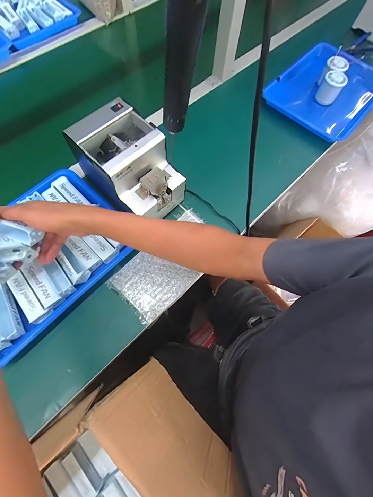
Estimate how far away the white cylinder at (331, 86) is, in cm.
61.5
